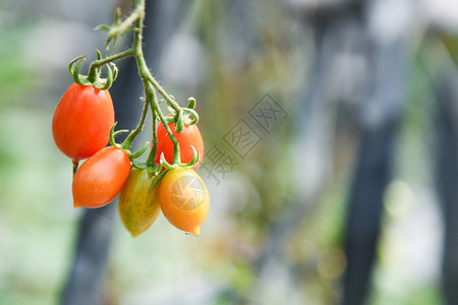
Checking: how far is the ripening tomato @ (82,121) from the orange tomato @ (184,199)? Measure in millimeters. Just the number.
64
What width must the gripper clear to close on the green calyx @ (93,72)? Measure in millimeters. Just the number.
24
Tell me if the orange tomato @ (184,199) would slide into a 54 millimeters opening without touching the sides.
Yes
What's the ripening tomato @ (82,121)'s width? Measure in millimeters. Just the number.
29
Next: overall length of the tomato cluster. Measure in millimeters. Just the number.
90
